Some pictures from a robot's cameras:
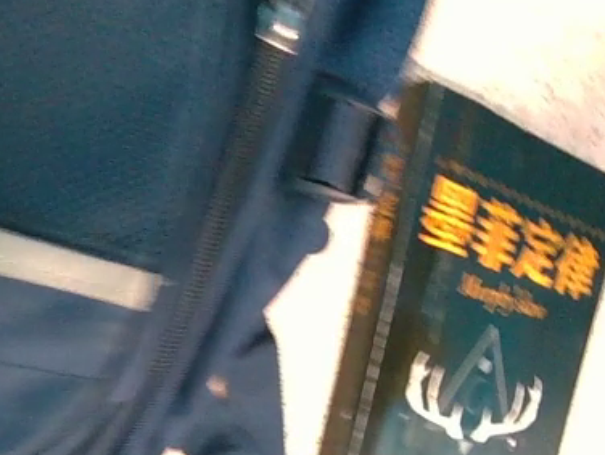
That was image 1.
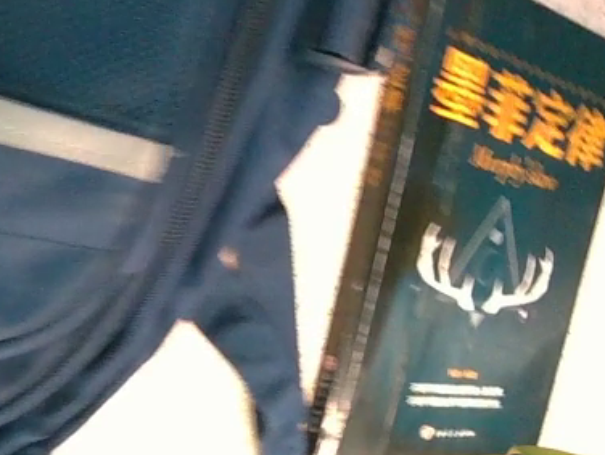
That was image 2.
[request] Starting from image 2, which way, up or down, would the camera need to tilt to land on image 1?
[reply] up
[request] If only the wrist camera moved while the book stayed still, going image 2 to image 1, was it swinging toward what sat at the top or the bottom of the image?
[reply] the top
